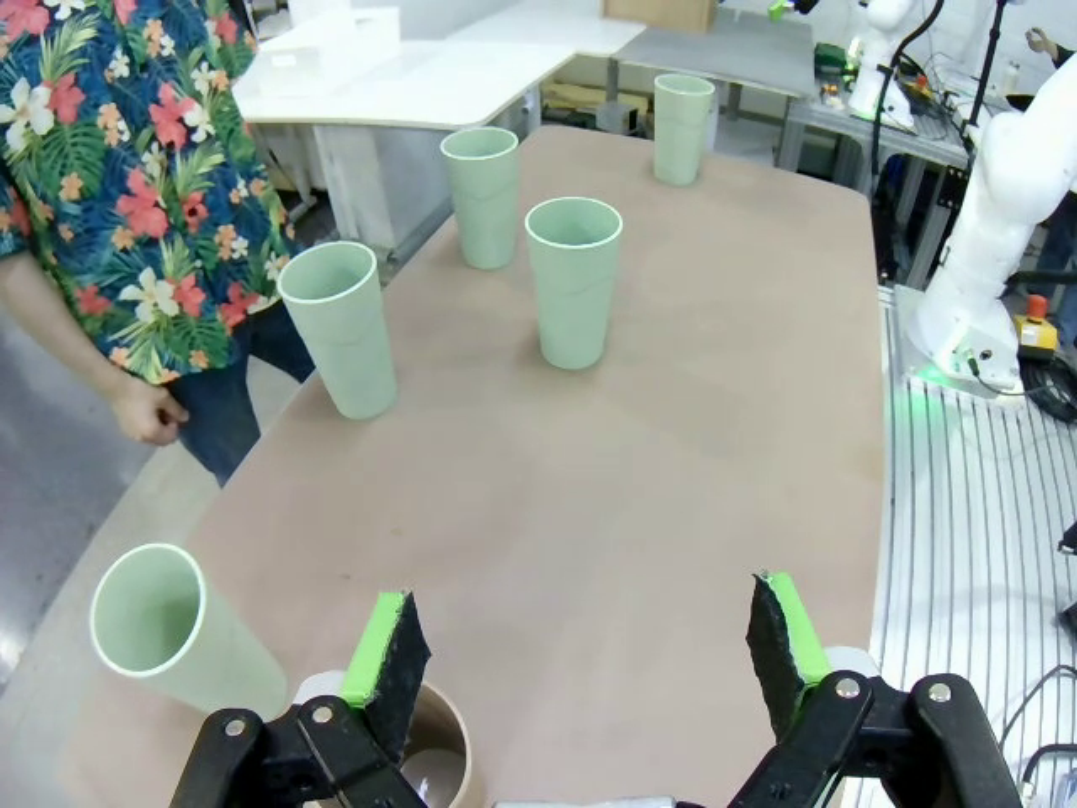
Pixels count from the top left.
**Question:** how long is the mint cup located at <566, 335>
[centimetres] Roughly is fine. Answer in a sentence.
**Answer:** I'd say 17 centimeters.

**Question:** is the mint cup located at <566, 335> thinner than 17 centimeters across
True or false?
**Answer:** True

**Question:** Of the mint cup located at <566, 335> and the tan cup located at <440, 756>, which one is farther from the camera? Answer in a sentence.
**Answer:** The mint cup, it's more distant.

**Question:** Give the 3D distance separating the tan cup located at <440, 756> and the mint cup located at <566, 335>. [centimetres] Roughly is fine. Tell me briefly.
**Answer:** Just about 40 centimeters.

